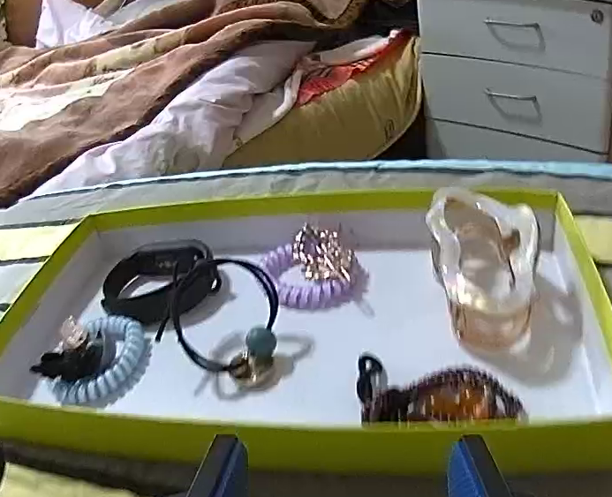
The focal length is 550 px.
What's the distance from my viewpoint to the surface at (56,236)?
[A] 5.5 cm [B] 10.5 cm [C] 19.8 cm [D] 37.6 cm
D
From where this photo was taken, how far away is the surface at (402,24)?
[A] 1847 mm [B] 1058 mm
B
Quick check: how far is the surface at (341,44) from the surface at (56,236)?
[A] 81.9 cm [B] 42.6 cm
A
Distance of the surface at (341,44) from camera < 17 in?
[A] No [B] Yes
A
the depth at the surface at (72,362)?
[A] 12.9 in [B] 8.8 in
B
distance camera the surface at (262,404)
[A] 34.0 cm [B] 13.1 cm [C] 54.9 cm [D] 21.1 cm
D
